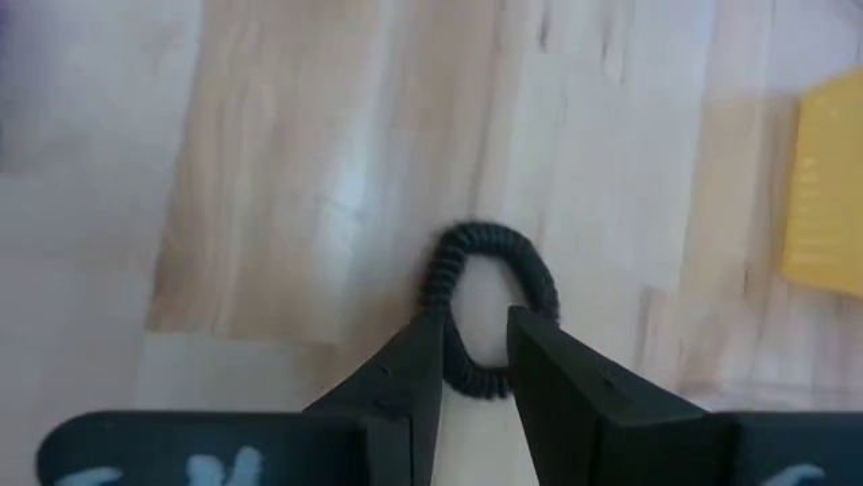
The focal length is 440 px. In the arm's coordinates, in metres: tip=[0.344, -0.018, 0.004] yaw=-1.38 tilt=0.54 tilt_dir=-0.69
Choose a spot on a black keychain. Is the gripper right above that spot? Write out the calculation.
Black keychain: pixel (480, 315)
Where the gripper would land: (442, 307)
Offset right in the image ≈ 0.013 m
Offset up in the image ≈ -0.003 m
Image right, in the arm's axes = (cos(yaw), sin(yaw)) = (cos(-1.38), sin(-1.38)) = (0.190, -0.982)
Image up, in the arm's axes = (-sin(yaw), cos(yaw)) = (0.982, 0.190)
Move = offset right · image right + offset up · image up = 0.013 · (0.190, -0.982) + (-0.003) · (0.982, 0.190) = (0.000, -0.013) m
Goal = tip + move = (0.344, -0.018) + (0.000, -0.013) = (0.344, -0.031) m
Length of the move = √(0.000² + (-0.013)²) = 0.013 m
Lined up (within 0.02 m)? 0.013 < 0.02, so yes
